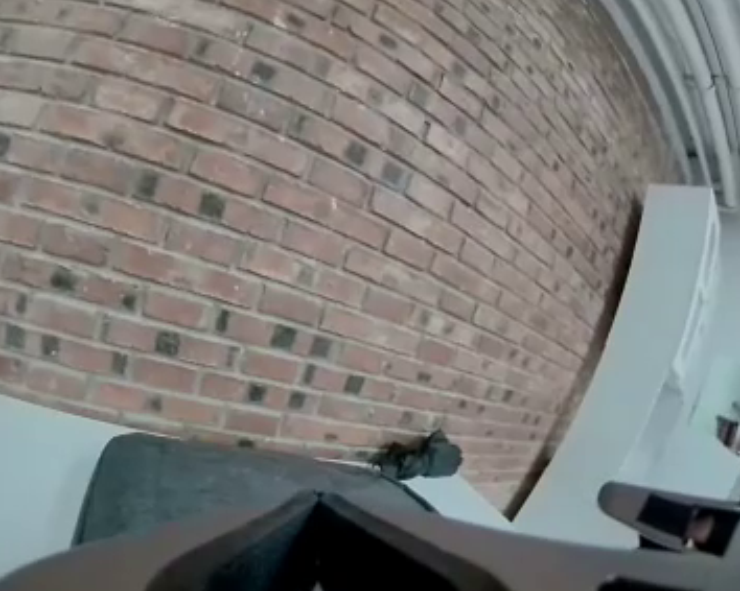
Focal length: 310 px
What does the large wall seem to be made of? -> Brick
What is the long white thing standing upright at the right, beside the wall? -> A white panel or shelf unit
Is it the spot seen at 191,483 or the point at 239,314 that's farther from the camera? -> the point at 239,314
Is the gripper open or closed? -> It looks closed
